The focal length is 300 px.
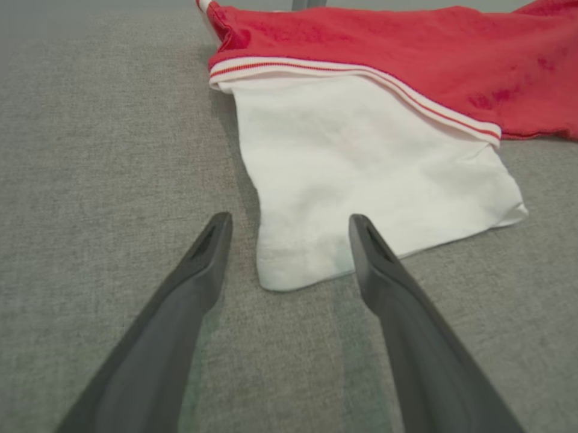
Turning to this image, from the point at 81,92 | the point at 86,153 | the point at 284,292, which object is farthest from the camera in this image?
the point at 81,92

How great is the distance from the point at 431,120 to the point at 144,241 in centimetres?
14.6

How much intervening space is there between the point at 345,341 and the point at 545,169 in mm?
163

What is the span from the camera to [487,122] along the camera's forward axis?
162mm

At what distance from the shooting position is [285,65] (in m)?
0.139

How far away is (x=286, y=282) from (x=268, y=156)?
0.167 ft

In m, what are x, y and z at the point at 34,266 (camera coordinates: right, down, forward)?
(-0.088, 0.018, 0.096)

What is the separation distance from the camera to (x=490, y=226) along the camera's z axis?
133mm

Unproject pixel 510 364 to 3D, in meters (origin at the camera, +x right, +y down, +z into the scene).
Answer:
(0.079, 0.053, 0.106)

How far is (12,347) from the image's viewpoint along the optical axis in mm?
83

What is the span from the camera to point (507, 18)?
22.9cm

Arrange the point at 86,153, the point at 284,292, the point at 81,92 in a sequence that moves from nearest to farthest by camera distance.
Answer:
the point at 284,292
the point at 86,153
the point at 81,92

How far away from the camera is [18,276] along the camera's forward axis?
9.3 centimetres

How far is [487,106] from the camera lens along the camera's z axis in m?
0.174

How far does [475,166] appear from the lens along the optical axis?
0.460 feet

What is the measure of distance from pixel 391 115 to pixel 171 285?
12.4 cm

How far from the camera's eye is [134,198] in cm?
11.7

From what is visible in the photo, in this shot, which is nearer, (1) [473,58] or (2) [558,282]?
(2) [558,282]

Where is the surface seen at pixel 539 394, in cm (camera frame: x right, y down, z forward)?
(8.7, 6.2, 10.2)

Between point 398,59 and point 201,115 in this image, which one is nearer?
point 201,115

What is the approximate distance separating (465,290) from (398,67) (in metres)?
0.127

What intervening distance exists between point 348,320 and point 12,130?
173 mm

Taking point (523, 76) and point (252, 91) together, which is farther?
point (523, 76)
